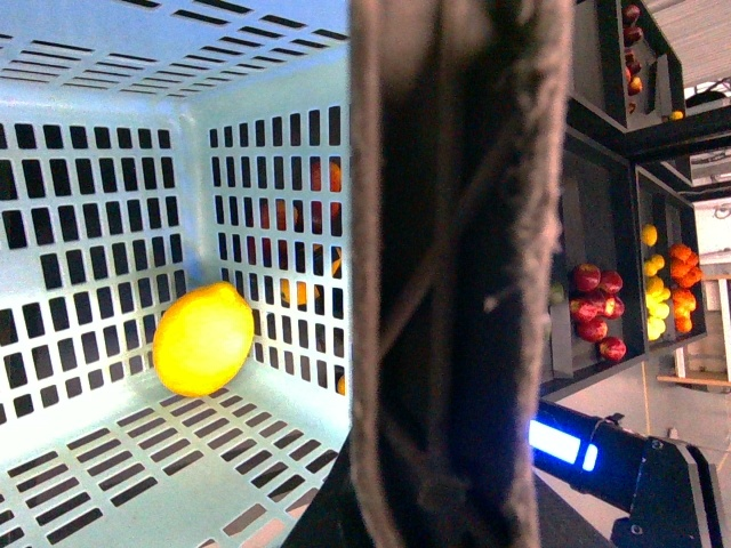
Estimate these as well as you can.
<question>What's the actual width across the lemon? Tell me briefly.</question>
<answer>Just about 0.076 m.</answer>
